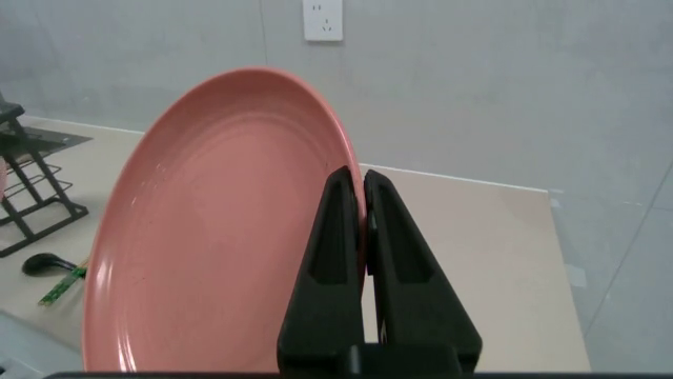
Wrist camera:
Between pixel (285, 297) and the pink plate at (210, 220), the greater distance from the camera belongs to the pink plate at (210, 220).
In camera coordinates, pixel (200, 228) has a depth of 165 mm.
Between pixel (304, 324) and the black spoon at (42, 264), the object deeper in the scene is the black spoon at (42, 264).
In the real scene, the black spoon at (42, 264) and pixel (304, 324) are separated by 623 mm, point to point.
